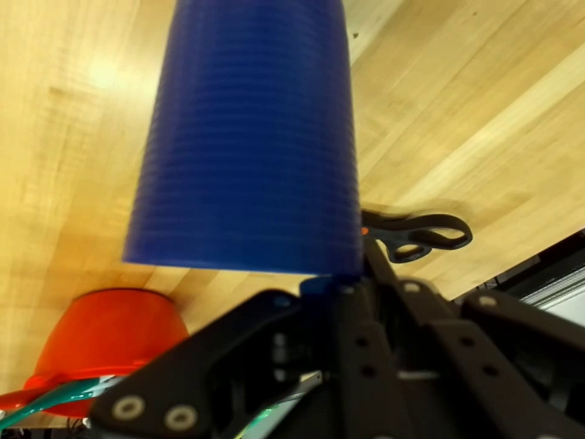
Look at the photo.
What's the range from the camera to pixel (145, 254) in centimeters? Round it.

About 12 centimeters

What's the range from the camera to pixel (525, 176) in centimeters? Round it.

About 33 centimeters

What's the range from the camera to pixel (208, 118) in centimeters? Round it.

About 12 centimeters

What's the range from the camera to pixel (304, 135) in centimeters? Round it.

About 13 centimeters

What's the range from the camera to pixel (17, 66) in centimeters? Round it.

About 20 centimeters

